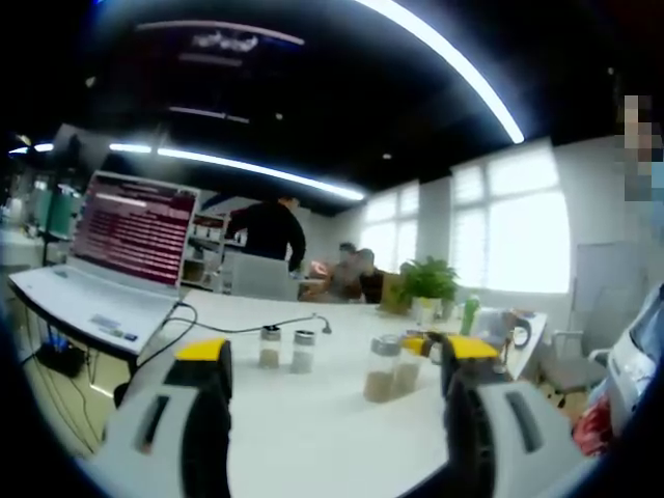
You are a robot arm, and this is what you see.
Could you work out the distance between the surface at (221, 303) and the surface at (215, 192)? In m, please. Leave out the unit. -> 5.05
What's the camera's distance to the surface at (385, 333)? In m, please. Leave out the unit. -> 0.81
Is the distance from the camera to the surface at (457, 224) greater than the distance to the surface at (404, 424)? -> Yes.
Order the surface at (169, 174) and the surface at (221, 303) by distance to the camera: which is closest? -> surface at (221, 303)
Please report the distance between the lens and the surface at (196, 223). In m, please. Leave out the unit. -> 4.49
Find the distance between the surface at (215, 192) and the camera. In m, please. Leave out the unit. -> 4.85
